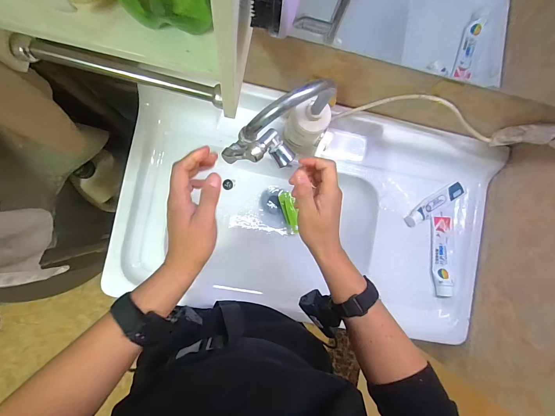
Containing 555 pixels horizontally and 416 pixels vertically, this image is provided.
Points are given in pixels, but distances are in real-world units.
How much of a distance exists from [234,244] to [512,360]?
2.092 feet

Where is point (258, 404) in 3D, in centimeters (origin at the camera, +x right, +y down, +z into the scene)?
(-1.9, 19.9, 30.0)

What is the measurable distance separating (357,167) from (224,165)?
32.8 cm

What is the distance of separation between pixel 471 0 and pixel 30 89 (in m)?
0.944

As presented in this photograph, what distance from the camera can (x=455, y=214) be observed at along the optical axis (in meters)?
0.717

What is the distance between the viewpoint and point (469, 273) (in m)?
0.698

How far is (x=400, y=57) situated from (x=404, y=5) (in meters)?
0.122

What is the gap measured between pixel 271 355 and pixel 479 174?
2.102ft

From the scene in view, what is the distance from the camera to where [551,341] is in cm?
51.4

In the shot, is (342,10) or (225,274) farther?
(225,274)

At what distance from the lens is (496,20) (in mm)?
712

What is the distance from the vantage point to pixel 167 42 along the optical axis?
0.280 m

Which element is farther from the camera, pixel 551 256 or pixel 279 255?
pixel 279 255

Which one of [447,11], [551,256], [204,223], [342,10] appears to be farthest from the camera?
[447,11]

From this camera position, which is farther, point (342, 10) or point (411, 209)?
point (411, 209)

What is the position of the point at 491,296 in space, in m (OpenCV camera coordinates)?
(0.466, 0.194, 0.646)

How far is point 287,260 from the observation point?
80.6cm

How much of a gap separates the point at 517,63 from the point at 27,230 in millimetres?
1124

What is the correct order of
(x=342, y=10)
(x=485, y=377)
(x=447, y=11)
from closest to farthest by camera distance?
1. (x=342, y=10)
2. (x=485, y=377)
3. (x=447, y=11)

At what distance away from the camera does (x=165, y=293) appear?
33.7 cm

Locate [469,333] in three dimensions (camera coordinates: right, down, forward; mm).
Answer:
(440, 287, 678)

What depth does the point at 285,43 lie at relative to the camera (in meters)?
0.458

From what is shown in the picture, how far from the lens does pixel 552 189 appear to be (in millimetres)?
562
